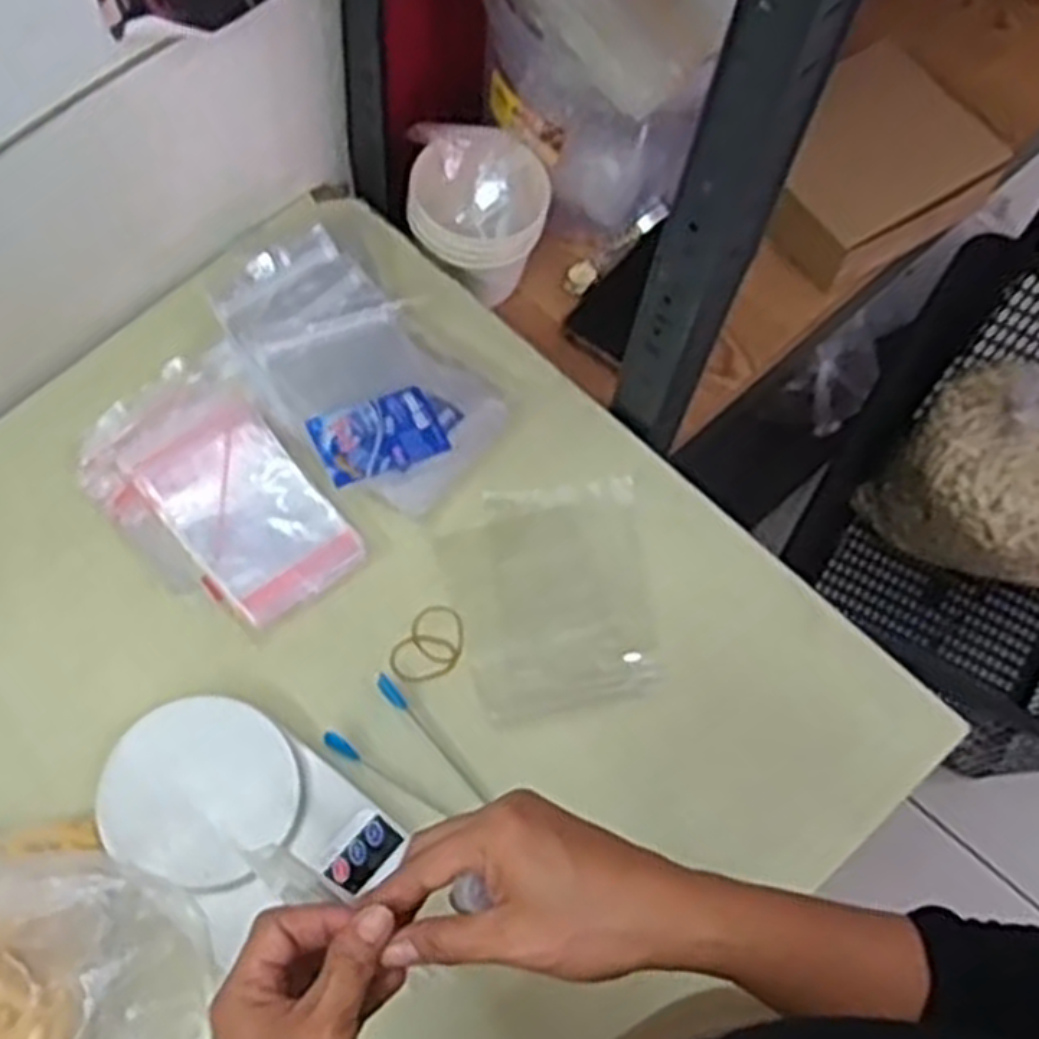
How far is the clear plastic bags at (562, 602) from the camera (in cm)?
74.2
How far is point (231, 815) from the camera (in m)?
0.663
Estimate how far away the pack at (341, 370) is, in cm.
78.3
